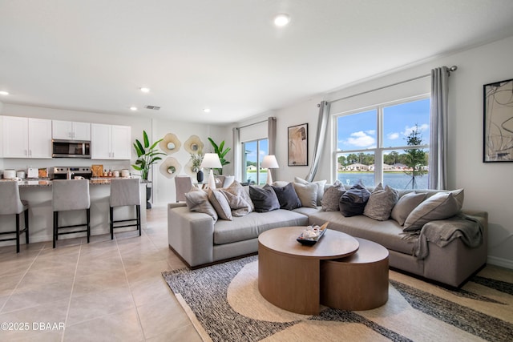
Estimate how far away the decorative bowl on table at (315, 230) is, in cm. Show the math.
Opposite edges: (303, 245), (327, 221)
Real size ≈ 30.2 cm
Size in the image = √((327 − 303)² + (245 − 221)²) = 34 px
Focal length ≈ 240 px
Distance from the camera = focal length × real size / size in the image = 240 × 30.2 / 34 = 213.2 cm
